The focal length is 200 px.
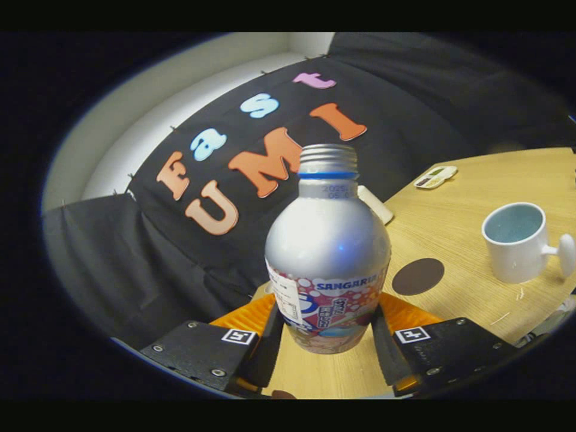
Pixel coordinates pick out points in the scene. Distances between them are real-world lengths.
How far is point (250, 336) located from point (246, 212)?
817 millimetres

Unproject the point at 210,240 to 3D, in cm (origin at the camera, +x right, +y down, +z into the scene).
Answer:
(-39.6, 13.8, 93.4)

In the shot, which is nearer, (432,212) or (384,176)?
(432,212)

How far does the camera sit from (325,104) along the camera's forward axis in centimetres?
69.2

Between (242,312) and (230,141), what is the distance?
864 millimetres

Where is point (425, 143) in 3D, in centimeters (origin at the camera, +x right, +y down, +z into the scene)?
(56.7, -37.4, 63.6)

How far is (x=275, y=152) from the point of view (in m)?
0.782

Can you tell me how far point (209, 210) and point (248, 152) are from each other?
1.179ft

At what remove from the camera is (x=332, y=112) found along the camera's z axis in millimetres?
696

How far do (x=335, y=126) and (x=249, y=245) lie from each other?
70.9 cm

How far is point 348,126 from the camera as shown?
700 mm

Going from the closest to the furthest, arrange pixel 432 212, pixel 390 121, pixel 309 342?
pixel 309 342 < pixel 432 212 < pixel 390 121

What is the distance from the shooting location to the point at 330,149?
8.0 cm

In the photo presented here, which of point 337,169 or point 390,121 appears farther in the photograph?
point 390,121

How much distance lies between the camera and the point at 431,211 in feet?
1.095

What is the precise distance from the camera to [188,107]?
84.0 cm

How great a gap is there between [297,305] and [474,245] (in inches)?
9.54

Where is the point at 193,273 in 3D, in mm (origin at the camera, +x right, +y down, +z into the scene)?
(-530, 348, 946)

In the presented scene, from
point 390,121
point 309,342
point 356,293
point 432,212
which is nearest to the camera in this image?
point 356,293

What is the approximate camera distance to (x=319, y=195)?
0.082 m

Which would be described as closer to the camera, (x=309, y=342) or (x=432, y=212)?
(x=309, y=342)

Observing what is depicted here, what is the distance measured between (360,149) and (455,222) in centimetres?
57.6

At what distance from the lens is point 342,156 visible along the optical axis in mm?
79
